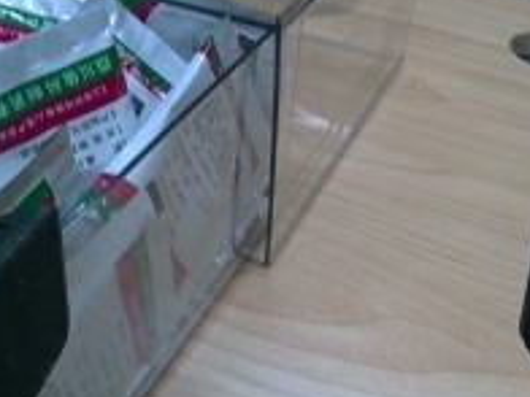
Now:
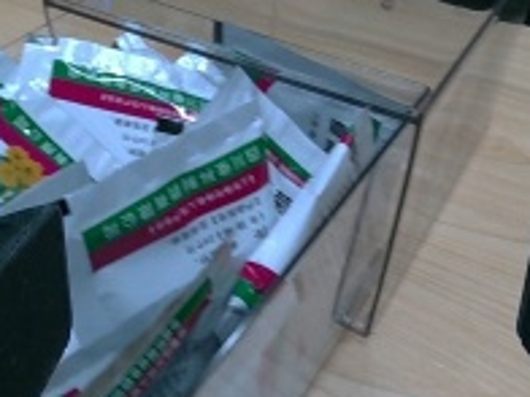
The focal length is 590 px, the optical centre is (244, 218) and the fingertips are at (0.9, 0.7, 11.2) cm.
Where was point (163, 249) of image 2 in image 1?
[11, 162]
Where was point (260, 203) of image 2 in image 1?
[117, 116]
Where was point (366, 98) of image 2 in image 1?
[229, 10]
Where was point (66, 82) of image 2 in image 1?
out of view
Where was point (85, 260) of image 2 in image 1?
out of view
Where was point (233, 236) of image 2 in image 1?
[89, 149]
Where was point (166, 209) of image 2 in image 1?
[8, 118]
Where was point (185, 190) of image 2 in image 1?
[29, 99]
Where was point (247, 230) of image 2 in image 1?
[104, 144]
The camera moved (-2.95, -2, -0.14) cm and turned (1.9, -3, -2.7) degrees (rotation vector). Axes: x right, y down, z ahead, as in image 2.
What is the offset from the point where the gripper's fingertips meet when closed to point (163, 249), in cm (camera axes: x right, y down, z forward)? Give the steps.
Same point in image 1: (11, 162)
Lens distortion: small
Corrected for the turn = (11, 162) rotated by (-1.9, 3, 2.7) degrees = (49, 173)
Parallax in x = 49 - 163 = -114 px
Pixels from centre = 49 - 244 = -195 px
Depth = (focal length × move right - pixels from centre × move ahead) / parallax = (590 × (-2.95) - (-195) × (-0.14)) / (-114) = (-1740.5 - 27.3) / (-114) = -1767.8 / (-114) = 15.5 cm
Right of the camera = (x - centre x) × depth / focal length = (163 - 244) × 15.5 / 590 = -2.1 cm
Down from the camera = (y - centre y) × depth / focal length = (249 - 218) × 15.5 / 590 = 0.8 cm
Offset = (right, down, depth) - fingertips = (-2.1, 0.8, 15.5) - (0.9, 0.7, 11.2) = (-3.0, 0.1, 4.3) cm
Between the fingers? no
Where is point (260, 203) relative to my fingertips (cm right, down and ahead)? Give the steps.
Same point in image 1: (117, 116)
Lens distortion: small
Corrected for the turn = (117, 116) rotated by (-1.9, 3, 2.7) degrees = (154, 132)
Parallax in x = 154 - 260 = -106 px
Pixels from centre = 154 - 244 = -90 px
Depth = (focal length × move right - pixels from centre × move ahead) / parallax = (590 × (-2.95) - (-90) × (-0.14)) / (-106) = (-1740.5 - 12.6) / (-106) = -1753.1 / (-106) = 16.5 cm
Right of the camera = (x - centre x) × depth / focal length = (260 - 244) × 16.5 / 590 = 0.4 cm
Down from the camera = (y - centre y) × depth / focal length = (203 - 218) × 16.5 / 590 = -0.4 cm
Offset = (right, down, depth) - fingertips = (0.4, -0.4, 16.5) - (0.9, 0.7, 11.2) = (-0.5, -1.1, 5.3) cm
Between the fingers? no
